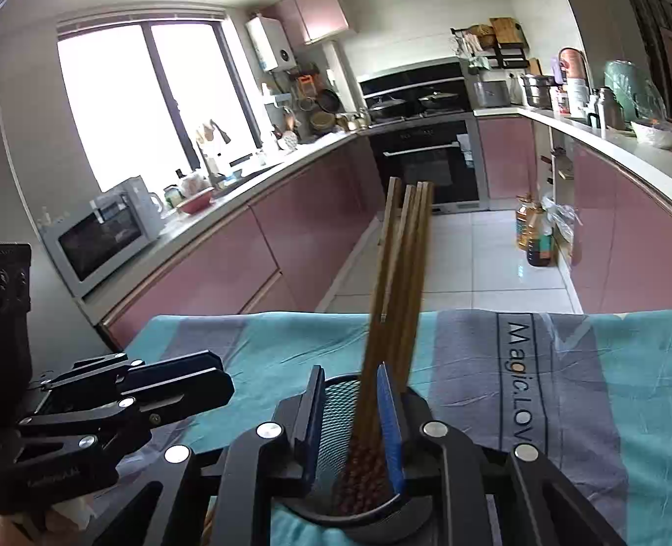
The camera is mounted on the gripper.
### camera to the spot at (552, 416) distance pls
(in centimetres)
15.9 centimetres

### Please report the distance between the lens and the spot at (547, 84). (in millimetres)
1137 millimetres

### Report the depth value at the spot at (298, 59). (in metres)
2.198 metres

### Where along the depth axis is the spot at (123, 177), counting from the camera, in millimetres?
1171 millimetres

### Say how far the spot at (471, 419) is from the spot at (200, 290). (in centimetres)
85.6 centimetres

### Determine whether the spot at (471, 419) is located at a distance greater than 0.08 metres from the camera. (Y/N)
Y

